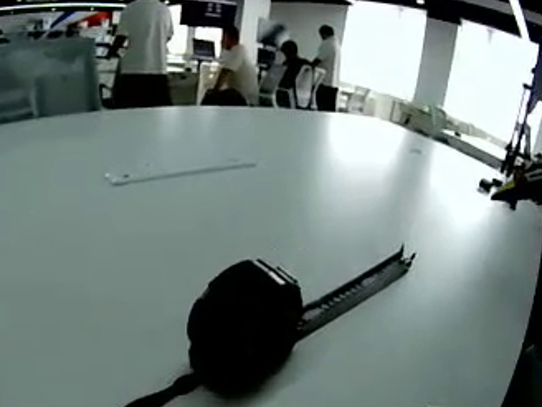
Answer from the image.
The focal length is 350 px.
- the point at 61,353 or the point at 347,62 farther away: point at 347,62
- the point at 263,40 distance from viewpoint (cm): 546.5
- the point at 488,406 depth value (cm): 24.6
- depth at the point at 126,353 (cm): 23.8
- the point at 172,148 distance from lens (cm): 72.7
